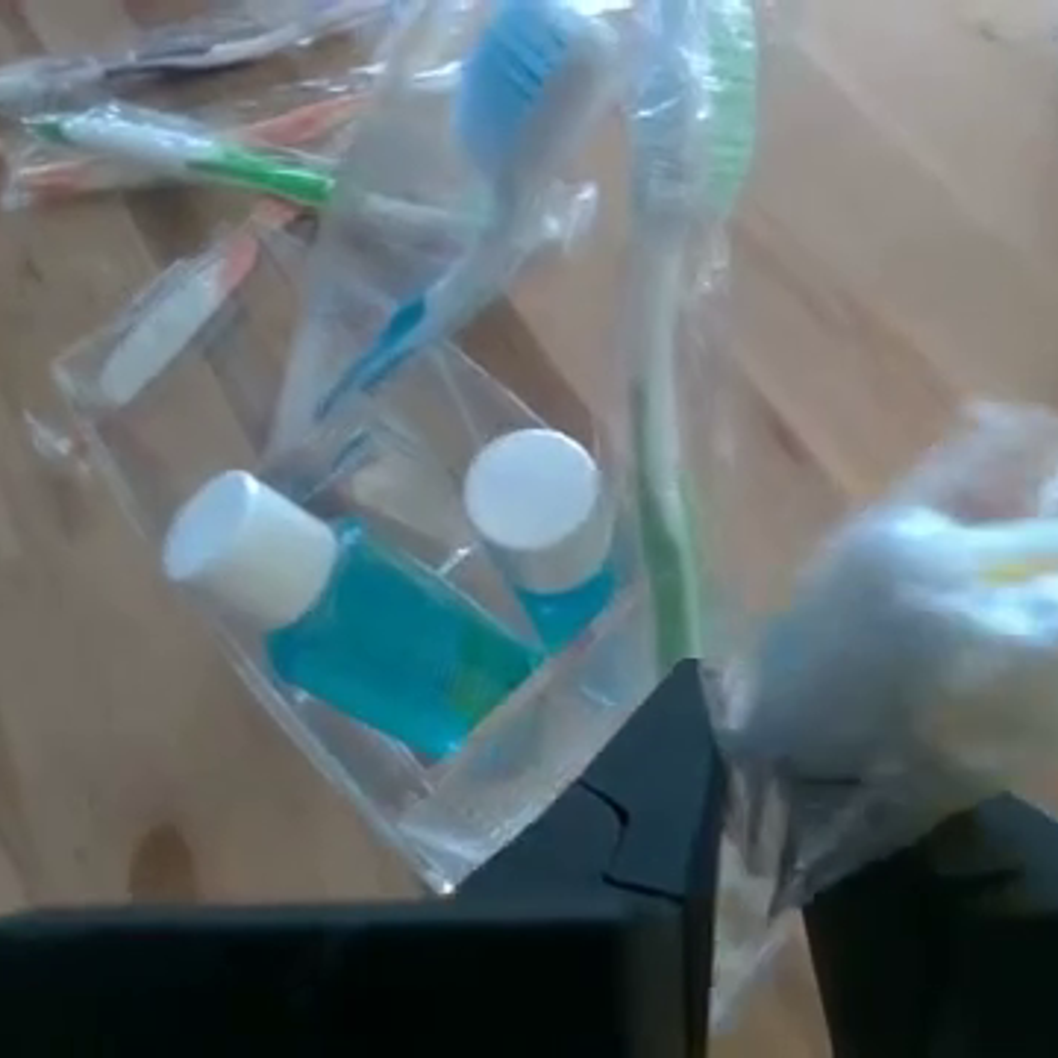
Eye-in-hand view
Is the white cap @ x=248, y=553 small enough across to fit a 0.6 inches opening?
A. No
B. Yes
A
